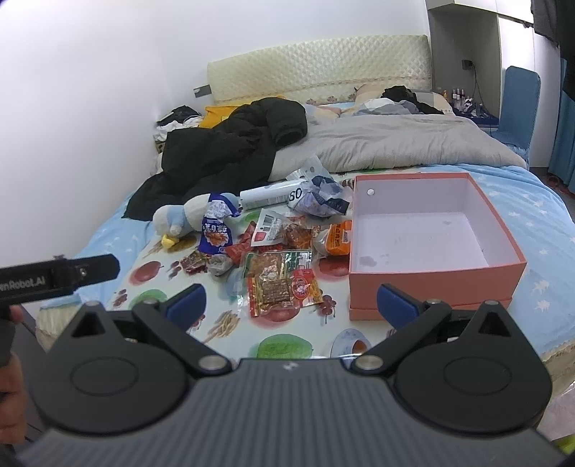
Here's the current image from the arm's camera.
[request] i need the depth for the spot at (97, 311)
(Unit: cm)
[reply] 6.7 centimeters
[request] Depth to the spot at (95, 227), please. (Unit: cm)
[reply] 126.9 centimeters
[request] Depth estimate for the spot at (166, 227), please. (Unit: cm)
[reply] 68.0 centimeters
[request] what depth is the spot at (240, 78) at
(Unit: cm)
[reply] 187.9 centimeters
[request] What distance is the spot at (334, 361) from the camera at in cm?
[reply] 5.6 centimeters
[request] What's the spatial distance between the spot at (240, 78) and the spot at (166, 227) in cm?
[reply] 166.7 centimeters
[request] How far is the spot at (95, 227) to the spot at (401, 257) in cm?
[reply] 158.2 centimeters
[request] Q: distance between the spot at (97, 311) and the spot at (459, 128) in cm?
[reply] 123.9 centimeters
